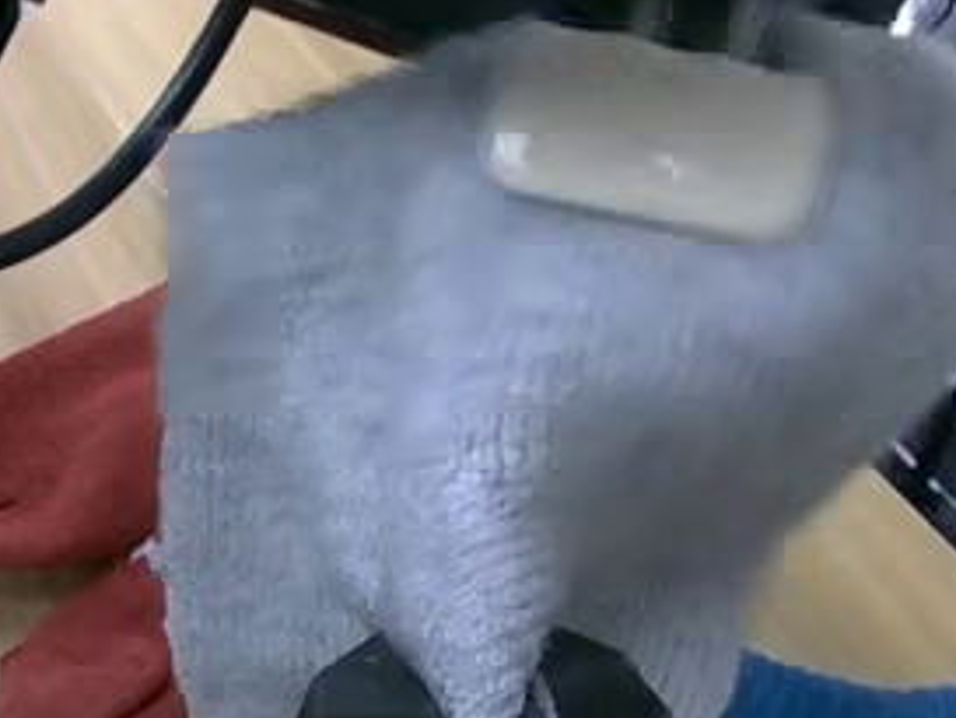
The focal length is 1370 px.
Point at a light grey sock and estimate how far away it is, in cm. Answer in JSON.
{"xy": [481, 418], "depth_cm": 9.1}
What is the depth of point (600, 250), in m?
0.092
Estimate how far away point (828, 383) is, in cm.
9.7
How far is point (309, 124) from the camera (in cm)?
10.5
